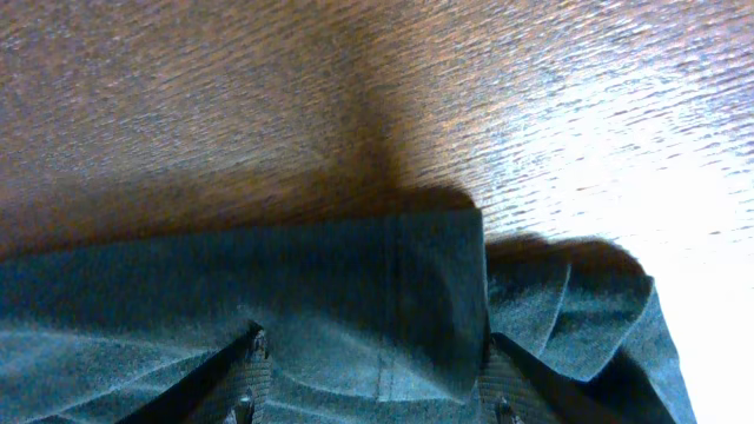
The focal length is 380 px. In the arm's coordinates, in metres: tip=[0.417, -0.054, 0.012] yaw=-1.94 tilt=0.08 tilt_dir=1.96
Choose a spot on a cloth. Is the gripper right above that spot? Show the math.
Cloth: pixel (362, 290)
Where the gripper would land: (372, 351)
Error right in the picture ≈ -0.003 m
Error up in the picture ≈ 0.016 m
Picture right, in the arm's axes = (cos(yaw), sin(yaw)) = (cos(-1.94), sin(-1.94)) = (-0.361, -0.933)
Picture up, in the arm's axes = (-sin(yaw), cos(yaw)) = (0.933, -0.361)
Move = error right × picture right + error up × picture up = -0.003 × (-0.361, -0.933) + 0.016 × (0.933, -0.361) = (0.016, -0.003) m
Goal = tip + move = (0.417, -0.054) + (0.016, -0.003) = (0.433, -0.057) m
Length of the move = √(0.016² + (-0.003)²) = 0.016 m
Lined up (within 0.02 m)? 0.016 < 0.02, so yes
